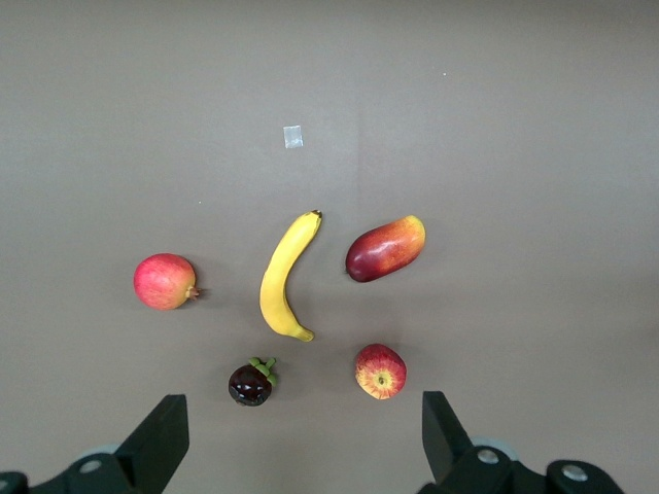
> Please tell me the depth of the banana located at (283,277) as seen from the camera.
Approximately 55.2 cm.
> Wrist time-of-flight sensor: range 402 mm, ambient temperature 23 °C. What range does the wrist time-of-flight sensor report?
The wrist time-of-flight sensor reports a range of 402 mm.
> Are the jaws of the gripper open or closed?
The jaws of the gripper are open.
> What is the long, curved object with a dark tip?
The long, curved object is a banana.
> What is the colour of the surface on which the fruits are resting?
Plain grey.
